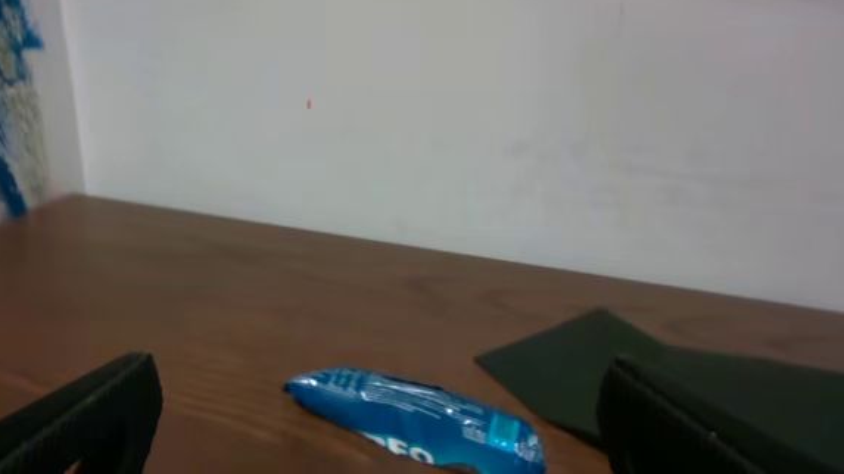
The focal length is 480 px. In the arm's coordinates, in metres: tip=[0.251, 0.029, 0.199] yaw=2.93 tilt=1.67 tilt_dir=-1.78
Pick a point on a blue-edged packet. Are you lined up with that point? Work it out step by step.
Blue-edged packet: at (436, 427)
Spot straight below the gripper: below the image
Error right in the image ≈ 0.061 m
Error up in the image ≈ 0.169 m
Image right, in the arm's axes = (cos(yaw), sin(yaw)) = (cos(2.93), sin(2.93)) = (-0.978, 0.210)
Image up, in the arm's axes = (-sin(yaw), cos(yaw)) = (-0.210, -0.978)
Move = error right · image right + error up · image up = 0.061 · (-0.978, 0.210) + 0.169 · (-0.210, -0.978) = (-0.095, -0.152) m
Goal = tip + move = (0.251, 0.029) + (-0.095, -0.152) = (0.156, -0.123) m
Distance to move = √((-0.095)² + (-0.152)²) = 0.179 m
Lined up (within 0.02 m)? 0.179 ≥ 0.02, so no
